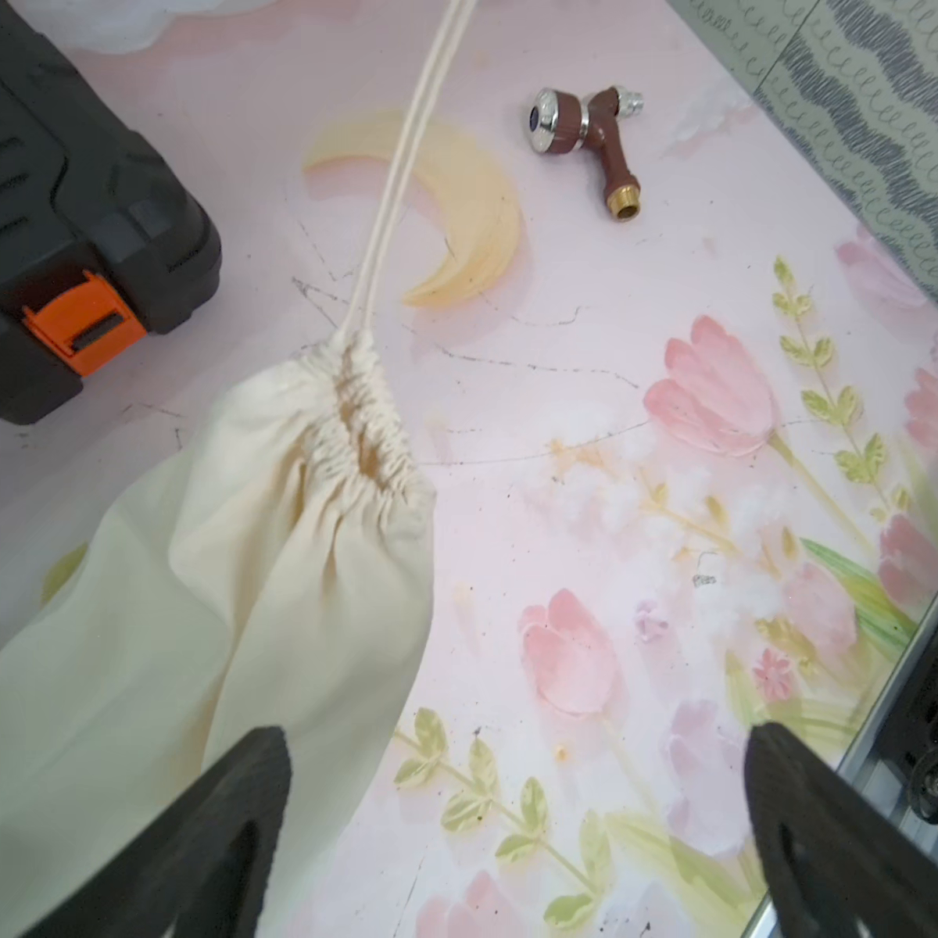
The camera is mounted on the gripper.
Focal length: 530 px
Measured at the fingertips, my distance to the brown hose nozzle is 399 millimetres.
